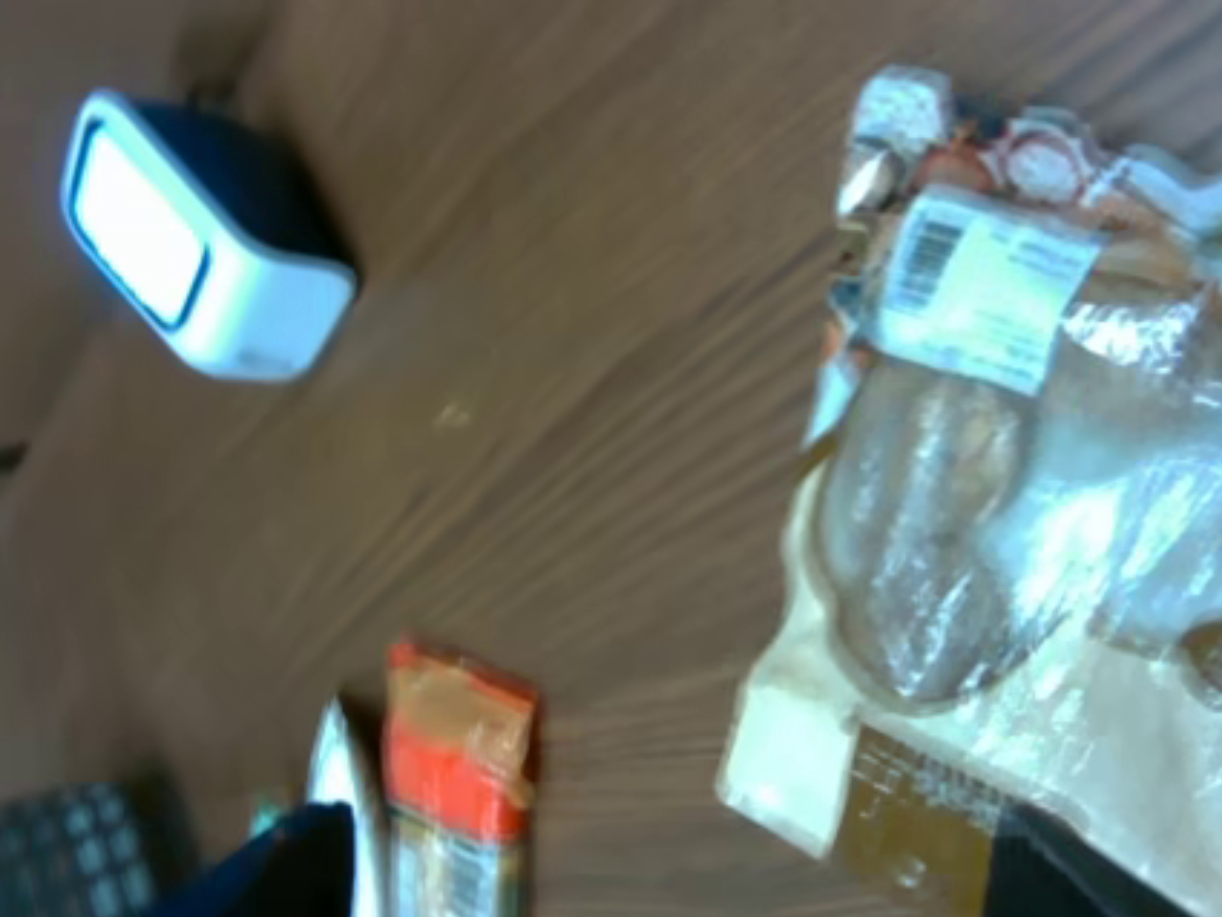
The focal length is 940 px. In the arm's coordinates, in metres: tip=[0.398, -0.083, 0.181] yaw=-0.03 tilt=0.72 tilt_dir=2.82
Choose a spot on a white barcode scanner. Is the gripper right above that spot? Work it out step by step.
White barcode scanner: pixel (194, 214)
Where the gripper would land: (1144, 528)
Error right in the picture ~ -0.395 m
Error up in the picture ~ 0.089 m
Picture right, in the arm's axes = (cos(yaw), sin(yaw)) = (cos(-0.03), sin(-0.03)) = (1.000, -0.030)
Picture up, in the arm's axes = (-sin(yaw), cos(yaw)) = (0.030, 1.000)
Move = error right * picture right + error up * picture up = -0.395 * (1.000, -0.030) + 0.089 * (0.030, 1.000) = (-0.392, 0.101) m
Target = tip + move = (0.398, -0.083) + (-0.392, 0.101) = (0.006, 0.018) m
Length of the move = sqrt((-0.392)**2 + 0.101**2) = 0.405 m
Lined up (within 0.02 m)? 0.405 >= 0.02, so no
